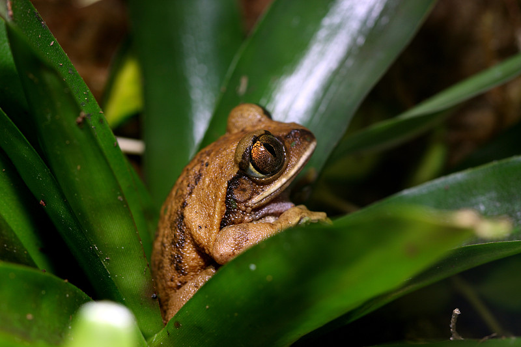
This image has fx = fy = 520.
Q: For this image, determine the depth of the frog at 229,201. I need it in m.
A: 0.118
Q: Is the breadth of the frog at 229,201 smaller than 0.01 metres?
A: no
